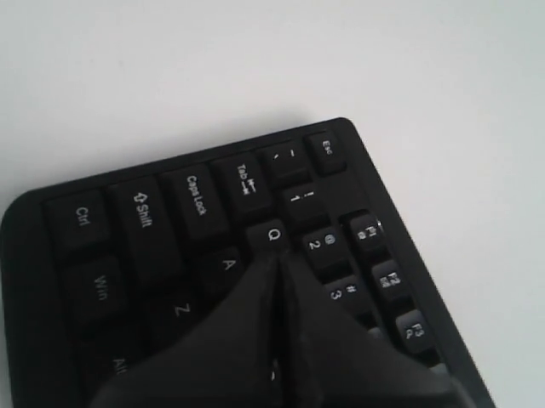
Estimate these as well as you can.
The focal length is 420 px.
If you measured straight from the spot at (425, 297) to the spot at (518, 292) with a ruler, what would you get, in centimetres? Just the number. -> 7.1
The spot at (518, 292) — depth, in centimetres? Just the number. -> 19.6
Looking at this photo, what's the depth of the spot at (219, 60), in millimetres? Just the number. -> 200
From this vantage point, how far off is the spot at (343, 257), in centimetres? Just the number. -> 15.4
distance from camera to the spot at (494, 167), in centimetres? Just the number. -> 22.3
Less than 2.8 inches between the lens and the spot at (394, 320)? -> No.
